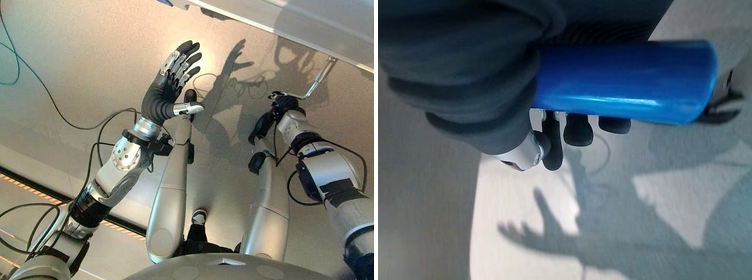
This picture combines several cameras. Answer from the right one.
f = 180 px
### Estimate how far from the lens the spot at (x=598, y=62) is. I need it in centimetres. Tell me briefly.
The camera sees the spot at (x=598, y=62) at a depth of 8 centimetres.

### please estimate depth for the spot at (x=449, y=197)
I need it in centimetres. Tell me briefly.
The depth of the spot at (x=449, y=197) is 49 centimetres.

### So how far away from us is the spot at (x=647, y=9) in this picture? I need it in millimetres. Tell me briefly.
The spot at (x=647, y=9) appears at a camera distance of 74 millimetres.

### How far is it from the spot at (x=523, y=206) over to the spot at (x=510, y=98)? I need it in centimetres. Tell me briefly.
The estimated distance from the spot at (x=510, y=98) to the spot at (x=523, y=206) is 43 centimetres.

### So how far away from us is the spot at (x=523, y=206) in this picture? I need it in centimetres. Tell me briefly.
Along the camera's viewing axis, the spot at (x=523, y=206) is 45 centimetres out.

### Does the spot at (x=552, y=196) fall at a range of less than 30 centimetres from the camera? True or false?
False

